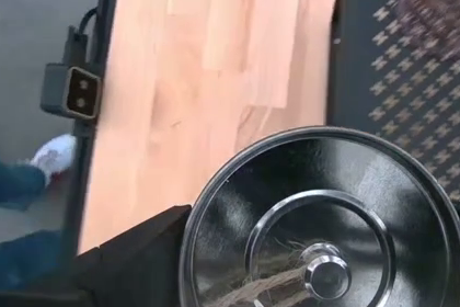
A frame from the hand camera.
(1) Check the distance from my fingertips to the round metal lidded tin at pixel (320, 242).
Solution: 0.012 metres
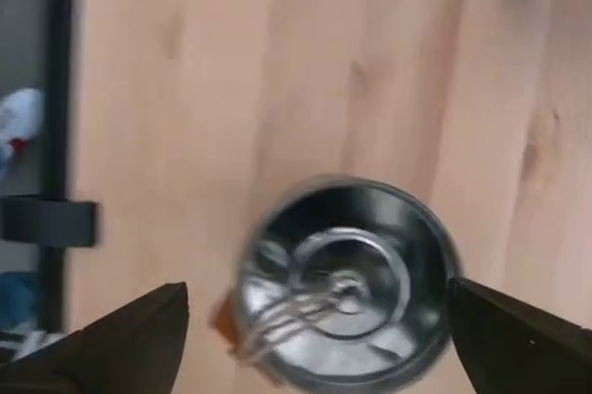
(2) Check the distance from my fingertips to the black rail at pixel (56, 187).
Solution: 0.187 metres
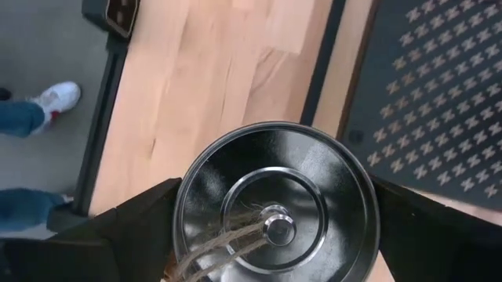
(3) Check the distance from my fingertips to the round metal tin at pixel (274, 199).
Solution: 0.013 metres
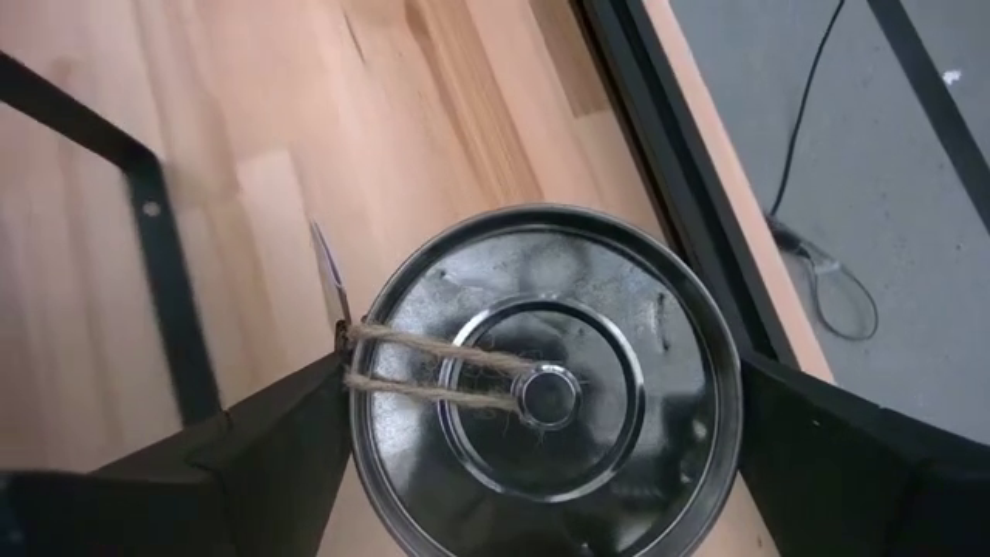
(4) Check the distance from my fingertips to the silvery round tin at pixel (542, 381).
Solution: 0.003 metres
